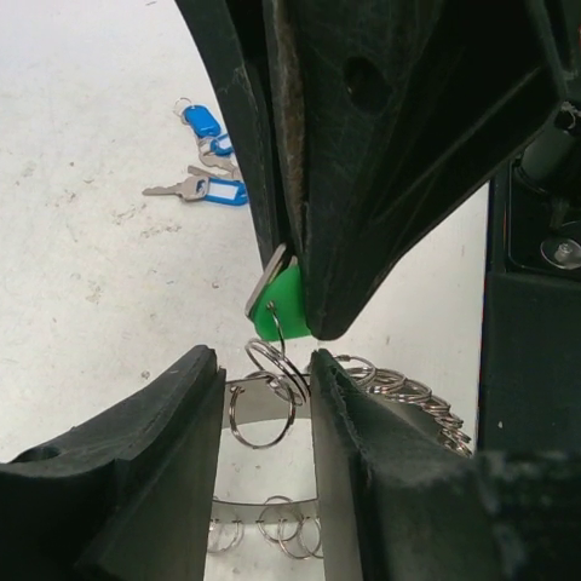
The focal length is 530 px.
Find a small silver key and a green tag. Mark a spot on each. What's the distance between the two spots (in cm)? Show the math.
Small silver key: pixel (191, 188), depth ≈ 41.0 cm
Green tag: pixel (281, 293), depth ≈ 12.5 cm
Difference in the image plane ≈ 10.9 cm
Depth difference = 41.0 - 12.5 = 28.5 cm
Distance = √(difference in the image plane² + depth difference²) = √(10.9² + 28.5²) = 30.5 cm
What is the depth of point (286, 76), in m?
0.084
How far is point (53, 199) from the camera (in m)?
0.410
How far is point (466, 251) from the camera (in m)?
0.374
